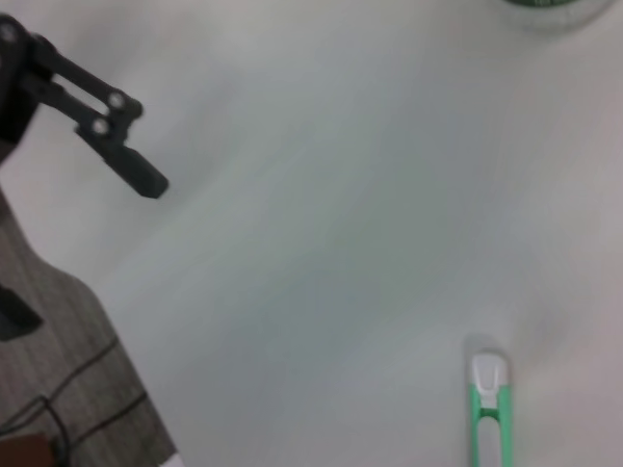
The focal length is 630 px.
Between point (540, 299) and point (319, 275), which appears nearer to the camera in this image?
point (540, 299)

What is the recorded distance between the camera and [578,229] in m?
0.255

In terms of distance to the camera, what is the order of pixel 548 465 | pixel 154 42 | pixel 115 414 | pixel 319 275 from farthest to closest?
pixel 115 414, pixel 154 42, pixel 319 275, pixel 548 465

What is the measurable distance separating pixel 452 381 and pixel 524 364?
3.0 cm

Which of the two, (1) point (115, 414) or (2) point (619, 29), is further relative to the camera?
(1) point (115, 414)

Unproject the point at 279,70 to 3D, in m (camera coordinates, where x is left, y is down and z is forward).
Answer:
(0.016, -0.084, 0.323)

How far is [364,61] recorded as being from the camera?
0.304 meters

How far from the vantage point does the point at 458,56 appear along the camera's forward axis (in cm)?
28.5

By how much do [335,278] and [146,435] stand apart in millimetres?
1028

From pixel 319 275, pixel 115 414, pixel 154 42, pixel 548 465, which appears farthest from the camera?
pixel 115 414

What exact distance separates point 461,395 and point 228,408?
115 millimetres

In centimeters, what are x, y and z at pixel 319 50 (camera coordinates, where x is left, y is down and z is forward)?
(-0.4, -9.1, 31.5)

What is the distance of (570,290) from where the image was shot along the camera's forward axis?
25.4 centimetres

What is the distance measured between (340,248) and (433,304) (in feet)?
0.168

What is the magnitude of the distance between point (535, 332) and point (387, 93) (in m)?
0.126

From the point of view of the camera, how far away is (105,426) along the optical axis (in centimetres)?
124.4

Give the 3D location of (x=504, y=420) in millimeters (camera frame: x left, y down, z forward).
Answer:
(-76, 74, 249)

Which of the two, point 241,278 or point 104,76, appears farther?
point 104,76

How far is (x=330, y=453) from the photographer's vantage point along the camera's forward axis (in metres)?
0.288

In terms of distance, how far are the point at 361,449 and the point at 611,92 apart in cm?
18.5

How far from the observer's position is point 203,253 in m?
0.329

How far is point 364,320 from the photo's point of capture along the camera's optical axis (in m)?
0.288

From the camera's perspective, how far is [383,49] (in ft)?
0.986
